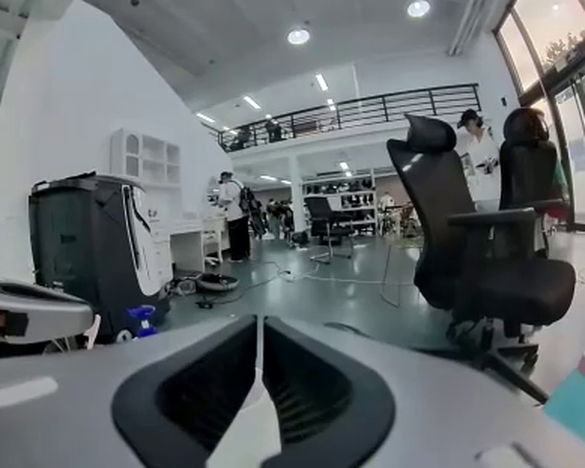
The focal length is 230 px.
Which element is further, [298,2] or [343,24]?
[343,24]

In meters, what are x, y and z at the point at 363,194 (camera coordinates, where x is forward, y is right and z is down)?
(5.817, 1.859, -0.994)

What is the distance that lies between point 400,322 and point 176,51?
7747 millimetres

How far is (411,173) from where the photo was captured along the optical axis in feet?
2.753

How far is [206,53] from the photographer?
199.71 inches

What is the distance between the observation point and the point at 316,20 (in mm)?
4372

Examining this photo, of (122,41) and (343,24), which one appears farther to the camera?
(343,24)

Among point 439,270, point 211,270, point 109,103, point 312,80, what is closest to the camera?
point 439,270

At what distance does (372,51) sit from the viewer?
4.753 m

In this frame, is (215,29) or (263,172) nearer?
(215,29)

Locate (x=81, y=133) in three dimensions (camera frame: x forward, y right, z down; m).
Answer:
(1.617, -2.175, -1.008)

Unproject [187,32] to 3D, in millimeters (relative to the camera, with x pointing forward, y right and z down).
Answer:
(4160, -2632, -5253)

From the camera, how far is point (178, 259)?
299.8 cm

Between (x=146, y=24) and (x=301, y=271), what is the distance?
666.5cm

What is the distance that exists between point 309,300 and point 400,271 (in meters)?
1.215

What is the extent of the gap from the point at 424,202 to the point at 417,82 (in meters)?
6.270

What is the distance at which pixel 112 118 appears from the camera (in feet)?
6.442

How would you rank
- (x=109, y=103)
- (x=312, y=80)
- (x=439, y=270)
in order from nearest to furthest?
1. (x=439, y=270)
2. (x=109, y=103)
3. (x=312, y=80)

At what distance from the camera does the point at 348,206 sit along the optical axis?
6.020 metres

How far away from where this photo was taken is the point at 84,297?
91.5cm

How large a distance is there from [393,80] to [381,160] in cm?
226.3

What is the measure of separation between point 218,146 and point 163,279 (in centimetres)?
314.6

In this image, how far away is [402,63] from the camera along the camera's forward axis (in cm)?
492.0
